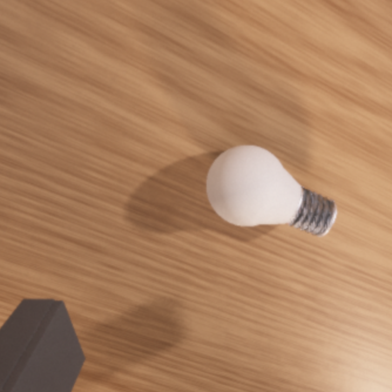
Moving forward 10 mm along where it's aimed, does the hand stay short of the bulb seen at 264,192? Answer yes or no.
yes

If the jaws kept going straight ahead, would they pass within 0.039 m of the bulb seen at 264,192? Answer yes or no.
yes

